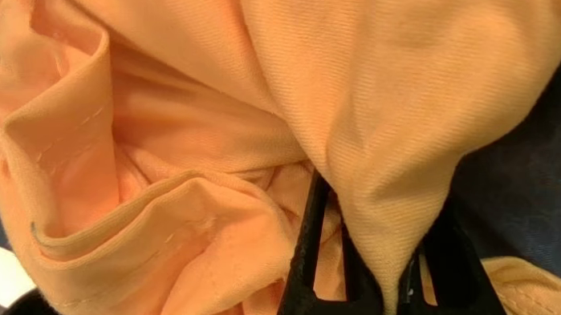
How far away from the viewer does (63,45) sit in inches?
5.53

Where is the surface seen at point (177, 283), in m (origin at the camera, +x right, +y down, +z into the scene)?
(-0.027, 0.034, 0.142)

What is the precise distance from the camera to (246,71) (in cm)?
11.6

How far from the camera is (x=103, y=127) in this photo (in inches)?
5.58

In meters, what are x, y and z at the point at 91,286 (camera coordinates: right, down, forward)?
(-0.048, 0.033, 0.137)

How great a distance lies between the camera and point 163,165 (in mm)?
147

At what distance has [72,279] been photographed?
0.438 ft

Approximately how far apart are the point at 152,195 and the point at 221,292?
30 millimetres

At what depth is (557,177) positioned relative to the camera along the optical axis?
0.118 m

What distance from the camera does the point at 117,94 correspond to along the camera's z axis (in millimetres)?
146

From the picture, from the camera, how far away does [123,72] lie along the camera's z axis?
0.145m

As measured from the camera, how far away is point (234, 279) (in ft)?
0.424

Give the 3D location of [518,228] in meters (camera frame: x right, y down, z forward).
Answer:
(0.061, 0.018, 0.127)
